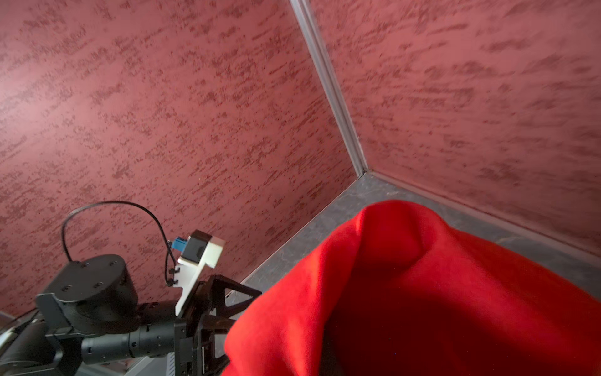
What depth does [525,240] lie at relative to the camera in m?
0.413

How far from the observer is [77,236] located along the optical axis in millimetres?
518

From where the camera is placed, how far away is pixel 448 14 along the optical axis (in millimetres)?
328

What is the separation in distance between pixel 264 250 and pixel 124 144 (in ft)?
1.655

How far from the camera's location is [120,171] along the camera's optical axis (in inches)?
20.36

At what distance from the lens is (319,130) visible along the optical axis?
2.379ft

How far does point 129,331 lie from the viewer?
250mm

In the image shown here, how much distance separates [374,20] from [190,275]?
546 mm

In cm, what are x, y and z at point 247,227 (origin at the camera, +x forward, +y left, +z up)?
(71.2, 16.6, -14.3)

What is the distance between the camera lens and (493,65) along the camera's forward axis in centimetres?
32.1

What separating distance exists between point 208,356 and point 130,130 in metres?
0.500

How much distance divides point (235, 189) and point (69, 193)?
37.8cm

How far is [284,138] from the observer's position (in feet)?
2.219

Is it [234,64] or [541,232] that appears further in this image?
[234,64]

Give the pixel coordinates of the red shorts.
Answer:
(423, 293)

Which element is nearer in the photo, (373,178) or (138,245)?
(138,245)

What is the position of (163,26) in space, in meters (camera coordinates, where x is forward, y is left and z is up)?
(0.475, 0.302, 0.331)
